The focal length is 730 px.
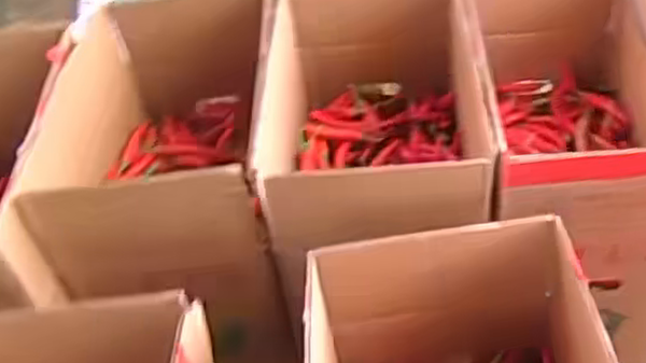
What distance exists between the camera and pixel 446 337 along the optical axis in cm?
101.9

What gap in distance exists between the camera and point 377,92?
1471 millimetres

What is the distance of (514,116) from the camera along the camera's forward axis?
138.5 cm

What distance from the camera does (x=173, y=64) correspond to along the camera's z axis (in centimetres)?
137.9

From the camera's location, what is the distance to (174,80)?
1405mm

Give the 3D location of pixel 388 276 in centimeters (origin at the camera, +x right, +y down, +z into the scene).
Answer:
(8.4, 11.8, 92.9)

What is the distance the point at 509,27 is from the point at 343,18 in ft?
1.038

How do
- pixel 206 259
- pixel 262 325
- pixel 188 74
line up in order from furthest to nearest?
pixel 188 74, pixel 262 325, pixel 206 259

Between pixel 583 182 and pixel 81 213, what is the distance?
64.1 centimetres

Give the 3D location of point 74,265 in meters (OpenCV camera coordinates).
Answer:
(-0.326, 0.109, 0.996)

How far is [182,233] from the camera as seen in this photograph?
1.031 metres

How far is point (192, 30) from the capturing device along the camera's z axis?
4.382 feet

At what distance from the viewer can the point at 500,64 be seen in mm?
1394

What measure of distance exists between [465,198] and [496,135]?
0.304 feet

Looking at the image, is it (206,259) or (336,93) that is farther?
(336,93)

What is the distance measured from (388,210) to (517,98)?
0.588 meters

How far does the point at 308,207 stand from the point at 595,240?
1.341 feet

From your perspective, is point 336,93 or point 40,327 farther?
point 336,93

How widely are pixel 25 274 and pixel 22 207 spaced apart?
0.090 metres

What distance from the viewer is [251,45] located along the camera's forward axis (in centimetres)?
138.7

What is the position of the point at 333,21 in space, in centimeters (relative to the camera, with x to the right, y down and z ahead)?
(2.1, -29.7, 133.2)

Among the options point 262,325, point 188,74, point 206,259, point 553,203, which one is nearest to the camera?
point 553,203

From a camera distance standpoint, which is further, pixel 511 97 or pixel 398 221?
pixel 511 97
